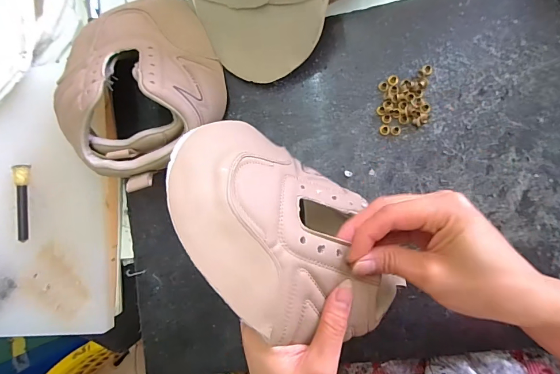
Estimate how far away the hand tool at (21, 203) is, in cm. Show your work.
Edge pixels: (21, 164), (21, 242)
Real size across the line of sight: about 8.6 cm
Size in pixels = 242 - 164 = 78 px
Focal length: about 370 px
Depth = focal length * real size / size in pixels = 370 * 8.6 / 78 = 40.8 cm
